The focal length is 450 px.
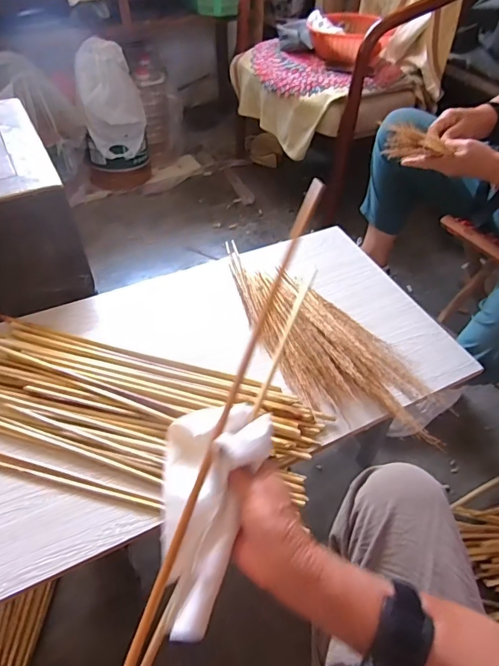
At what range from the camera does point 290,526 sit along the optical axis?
0.36 metres

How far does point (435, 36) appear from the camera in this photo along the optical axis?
46.22 inches

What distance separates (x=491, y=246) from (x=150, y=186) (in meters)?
1.06

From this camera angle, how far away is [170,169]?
161.5 cm

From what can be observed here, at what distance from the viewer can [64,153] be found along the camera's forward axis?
1353 mm

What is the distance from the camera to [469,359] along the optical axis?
0.75m

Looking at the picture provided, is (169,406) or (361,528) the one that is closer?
(361,528)

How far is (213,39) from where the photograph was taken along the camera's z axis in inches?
66.83

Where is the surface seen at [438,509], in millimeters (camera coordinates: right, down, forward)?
(203, 188, 486)

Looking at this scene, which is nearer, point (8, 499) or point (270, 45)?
point (8, 499)

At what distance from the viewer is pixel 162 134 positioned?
1560 millimetres

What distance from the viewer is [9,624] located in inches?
29.42

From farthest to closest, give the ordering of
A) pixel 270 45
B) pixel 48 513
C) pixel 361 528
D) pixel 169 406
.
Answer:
pixel 270 45 → pixel 169 406 → pixel 48 513 → pixel 361 528

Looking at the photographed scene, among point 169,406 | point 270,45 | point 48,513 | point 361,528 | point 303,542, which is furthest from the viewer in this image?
point 270,45

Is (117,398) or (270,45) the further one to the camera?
(270,45)

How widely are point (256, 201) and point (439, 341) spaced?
923 mm

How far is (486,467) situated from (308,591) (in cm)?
77.5

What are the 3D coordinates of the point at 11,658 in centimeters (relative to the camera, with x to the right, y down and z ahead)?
(-37.2, 50.9, 72.5)

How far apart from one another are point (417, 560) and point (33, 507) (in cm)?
46.3

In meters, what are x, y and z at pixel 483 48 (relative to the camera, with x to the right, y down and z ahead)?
(0.735, -0.893, 1.374)

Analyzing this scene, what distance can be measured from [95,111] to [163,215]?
348 mm

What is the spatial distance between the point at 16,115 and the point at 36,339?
0.50 m

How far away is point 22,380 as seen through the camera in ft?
2.24
